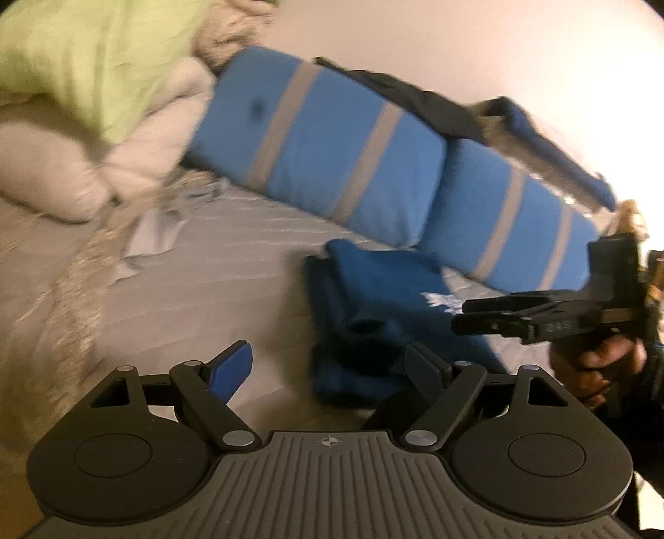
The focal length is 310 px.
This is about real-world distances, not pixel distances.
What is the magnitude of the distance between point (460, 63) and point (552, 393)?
1004 mm

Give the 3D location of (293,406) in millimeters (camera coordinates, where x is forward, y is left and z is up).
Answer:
(258, 33, -117)

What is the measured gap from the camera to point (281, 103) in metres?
0.529

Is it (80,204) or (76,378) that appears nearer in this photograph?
(76,378)

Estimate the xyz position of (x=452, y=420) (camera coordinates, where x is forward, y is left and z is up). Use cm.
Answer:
(6.5, -3.0, -3.5)

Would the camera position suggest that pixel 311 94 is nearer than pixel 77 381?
No

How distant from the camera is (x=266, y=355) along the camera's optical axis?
29.4 centimetres

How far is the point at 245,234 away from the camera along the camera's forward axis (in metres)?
0.476

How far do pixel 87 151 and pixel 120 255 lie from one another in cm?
13.9

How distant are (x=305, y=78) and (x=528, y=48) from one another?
2.572ft

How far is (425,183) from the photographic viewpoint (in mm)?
623

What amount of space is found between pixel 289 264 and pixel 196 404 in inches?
15.20

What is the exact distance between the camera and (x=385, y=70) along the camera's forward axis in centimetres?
76.3

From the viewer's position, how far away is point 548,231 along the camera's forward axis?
0.626m

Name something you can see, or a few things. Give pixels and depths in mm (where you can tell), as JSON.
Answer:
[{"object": "grey bed sheet", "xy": [186, 299], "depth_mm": 313}, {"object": "folded dark blue garment", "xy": [373, 299]}]

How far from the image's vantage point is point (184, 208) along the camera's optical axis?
41.6 cm

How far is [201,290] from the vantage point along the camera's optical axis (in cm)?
33.4

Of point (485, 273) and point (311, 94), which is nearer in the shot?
point (311, 94)
